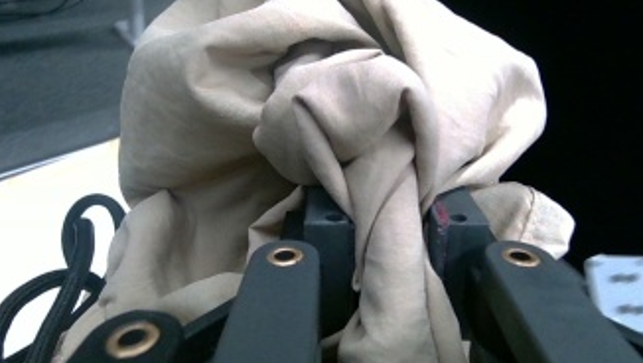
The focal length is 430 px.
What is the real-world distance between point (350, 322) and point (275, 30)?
0.230ft

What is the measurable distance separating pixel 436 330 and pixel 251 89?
7.7cm

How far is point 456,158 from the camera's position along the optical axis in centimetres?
9.2

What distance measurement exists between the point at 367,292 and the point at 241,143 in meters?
0.064

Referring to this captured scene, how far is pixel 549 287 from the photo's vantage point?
0.066 metres

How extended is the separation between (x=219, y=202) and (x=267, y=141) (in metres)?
0.062

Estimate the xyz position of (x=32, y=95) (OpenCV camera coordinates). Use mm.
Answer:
(-899, -268, 1344)

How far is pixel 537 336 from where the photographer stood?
0.186 feet

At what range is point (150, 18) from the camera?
6.007 ft

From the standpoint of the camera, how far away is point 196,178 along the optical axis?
0.494ft

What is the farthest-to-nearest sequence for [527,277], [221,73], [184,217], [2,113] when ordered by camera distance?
1. [2,113]
2. [184,217]
3. [221,73]
4. [527,277]

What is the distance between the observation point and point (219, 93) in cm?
11.3

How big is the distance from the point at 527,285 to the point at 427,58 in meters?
0.052

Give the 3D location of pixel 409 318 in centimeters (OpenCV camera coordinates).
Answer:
(1.6, 2.5, 7.9)

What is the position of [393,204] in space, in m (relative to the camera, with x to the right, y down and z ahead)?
(0.015, 0.005, 0.087)

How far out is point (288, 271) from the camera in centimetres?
7.2

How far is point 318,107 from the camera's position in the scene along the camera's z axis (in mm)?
86

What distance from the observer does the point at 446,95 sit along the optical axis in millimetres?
92

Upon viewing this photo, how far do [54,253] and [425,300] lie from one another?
338mm

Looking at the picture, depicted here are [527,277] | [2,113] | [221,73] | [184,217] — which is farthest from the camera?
[2,113]

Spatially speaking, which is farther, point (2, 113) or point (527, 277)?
point (2, 113)

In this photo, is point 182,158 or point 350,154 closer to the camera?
point 350,154
